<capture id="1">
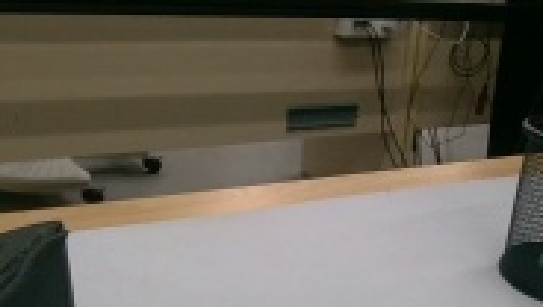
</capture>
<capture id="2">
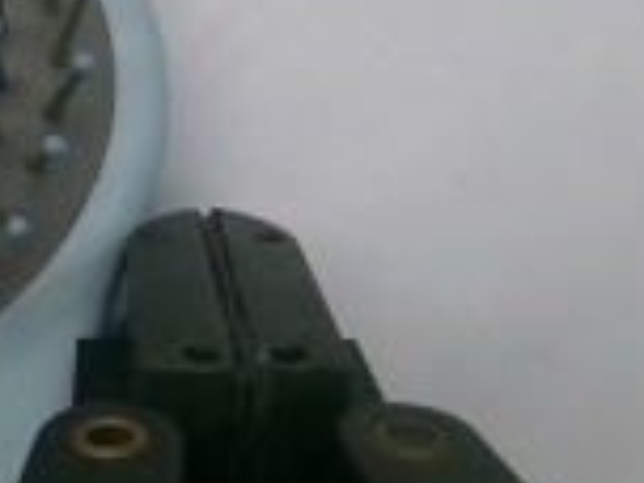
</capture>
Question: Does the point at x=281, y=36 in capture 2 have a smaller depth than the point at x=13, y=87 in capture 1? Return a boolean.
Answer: true

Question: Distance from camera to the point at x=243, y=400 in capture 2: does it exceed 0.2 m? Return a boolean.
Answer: false

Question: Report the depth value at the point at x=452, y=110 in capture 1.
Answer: roughly 1.81 m

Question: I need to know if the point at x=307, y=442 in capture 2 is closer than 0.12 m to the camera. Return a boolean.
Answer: true

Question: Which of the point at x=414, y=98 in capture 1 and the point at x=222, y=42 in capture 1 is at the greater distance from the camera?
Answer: the point at x=414, y=98 in capture 1

